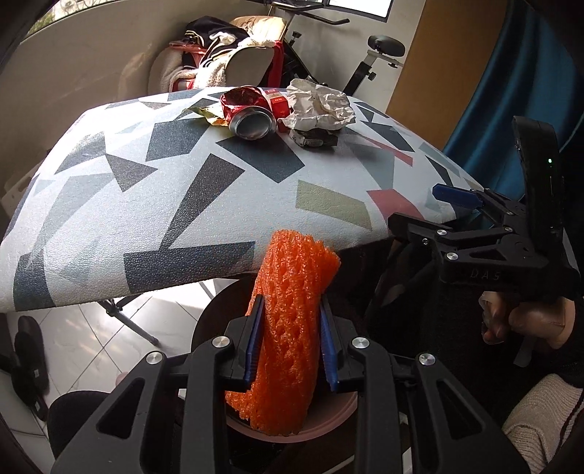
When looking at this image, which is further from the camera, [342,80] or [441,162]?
[342,80]

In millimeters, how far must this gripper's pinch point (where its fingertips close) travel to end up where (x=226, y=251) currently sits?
80

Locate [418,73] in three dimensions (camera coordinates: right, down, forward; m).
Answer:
(0.471, -0.624, 0.550)

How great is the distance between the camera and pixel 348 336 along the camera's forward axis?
0.274 ft

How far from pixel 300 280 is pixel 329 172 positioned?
0.207 metres

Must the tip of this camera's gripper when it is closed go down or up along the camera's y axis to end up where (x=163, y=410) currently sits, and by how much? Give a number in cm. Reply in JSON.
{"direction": "down", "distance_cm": 1.8}

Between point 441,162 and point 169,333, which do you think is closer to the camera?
point 441,162

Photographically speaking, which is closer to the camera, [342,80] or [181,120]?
[181,120]

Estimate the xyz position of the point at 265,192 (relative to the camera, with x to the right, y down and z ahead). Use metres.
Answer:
(-0.026, -0.053, 0.235)

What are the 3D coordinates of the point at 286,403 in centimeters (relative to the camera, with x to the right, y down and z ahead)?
(-0.2, 7.4, 8.5)

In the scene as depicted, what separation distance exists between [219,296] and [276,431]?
24.8 centimetres

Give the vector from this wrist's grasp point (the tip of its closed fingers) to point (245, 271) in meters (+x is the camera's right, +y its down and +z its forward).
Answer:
(-0.038, -0.011, 0.055)

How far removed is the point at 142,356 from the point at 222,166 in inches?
23.30

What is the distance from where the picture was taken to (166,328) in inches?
22.21

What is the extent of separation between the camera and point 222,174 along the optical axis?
24.3 cm

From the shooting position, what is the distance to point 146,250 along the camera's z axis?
165 mm

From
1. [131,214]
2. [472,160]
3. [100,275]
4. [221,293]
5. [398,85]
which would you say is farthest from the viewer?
[398,85]

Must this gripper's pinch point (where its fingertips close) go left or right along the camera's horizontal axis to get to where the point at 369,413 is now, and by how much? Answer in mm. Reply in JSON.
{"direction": "right", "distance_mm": 21}

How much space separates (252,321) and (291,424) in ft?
0.184

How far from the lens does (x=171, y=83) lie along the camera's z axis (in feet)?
2.455

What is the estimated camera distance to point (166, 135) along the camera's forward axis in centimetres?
28.9

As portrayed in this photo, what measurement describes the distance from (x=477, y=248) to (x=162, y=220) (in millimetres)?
250

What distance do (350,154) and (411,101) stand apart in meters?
0.622

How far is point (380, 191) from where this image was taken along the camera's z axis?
0.916ft

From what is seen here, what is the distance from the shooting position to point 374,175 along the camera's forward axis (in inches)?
11.98

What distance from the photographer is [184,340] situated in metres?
0.557

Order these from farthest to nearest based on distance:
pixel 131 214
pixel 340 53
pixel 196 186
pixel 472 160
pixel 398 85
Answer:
1. pixel 340 53
2. pixel 398 85
3. pixel 472 160
4. pixel 196 186
5. pixel 131 214
